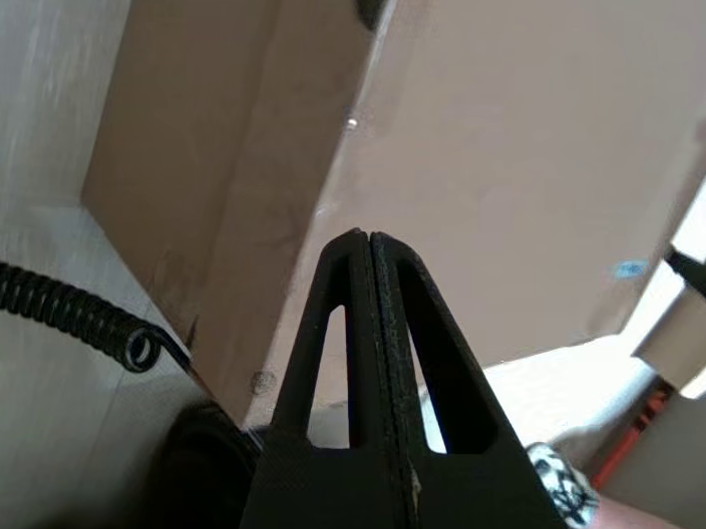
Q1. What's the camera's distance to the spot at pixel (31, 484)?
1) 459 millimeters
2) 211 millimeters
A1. 1

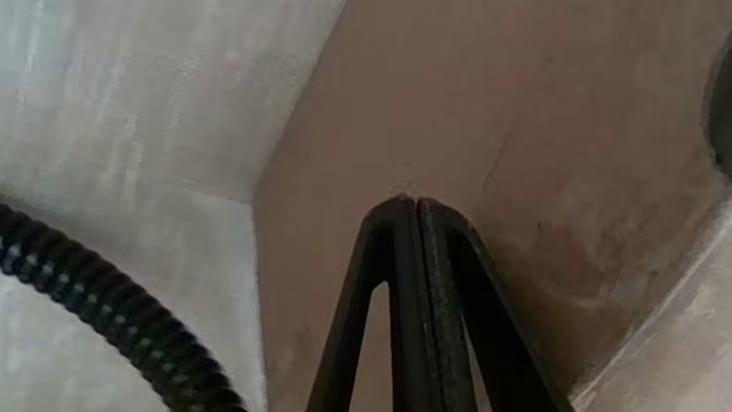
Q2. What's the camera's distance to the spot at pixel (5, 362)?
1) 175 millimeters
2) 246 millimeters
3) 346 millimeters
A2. 3

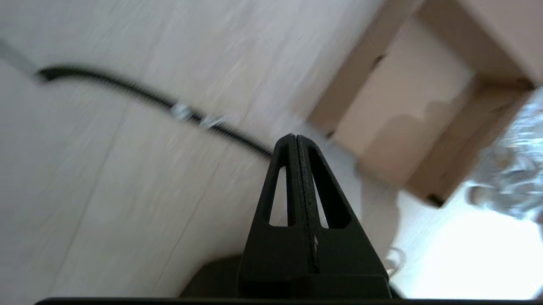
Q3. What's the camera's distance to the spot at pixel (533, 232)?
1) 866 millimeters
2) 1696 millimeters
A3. 1

